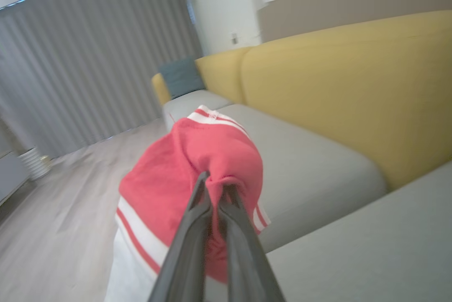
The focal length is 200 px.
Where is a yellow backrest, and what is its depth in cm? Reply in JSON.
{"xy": [372, 82], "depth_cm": 55.7}
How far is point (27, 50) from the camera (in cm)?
267.5
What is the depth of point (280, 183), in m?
0.596
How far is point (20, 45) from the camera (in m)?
2.634
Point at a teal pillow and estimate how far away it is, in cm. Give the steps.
Pixel: (178, 71)
Opposite edges: (166, 84), (198, 71)
Apparent size = √((198 - 166)² + (84 - 71)²) = 35 px
Real size ≈ 41.9 cm
Depth = focal length × real size / apparent size = 200 × 41.9 / 35 = 239.4 cm
